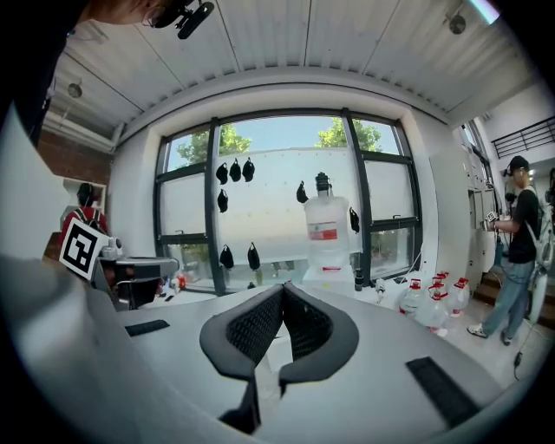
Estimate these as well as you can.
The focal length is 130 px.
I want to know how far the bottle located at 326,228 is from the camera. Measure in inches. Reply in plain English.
The distance between the lens and the bottle located at 326,228 is 28.0 inches.
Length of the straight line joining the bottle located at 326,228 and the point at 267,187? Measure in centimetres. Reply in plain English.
Between the bottle located at 326,228 and the point at 267,187, the distance is 89.5 centimetres.
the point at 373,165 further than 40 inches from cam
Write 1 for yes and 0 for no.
1
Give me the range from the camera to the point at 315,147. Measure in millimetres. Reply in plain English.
The point at 315,147 lies at roughly 1387 millimetres from the camera.
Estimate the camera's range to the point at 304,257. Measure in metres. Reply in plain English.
Relative to the camera, the point at 304,257 sits at a depth of 1.379 metres.
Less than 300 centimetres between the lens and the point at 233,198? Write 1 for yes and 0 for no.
1
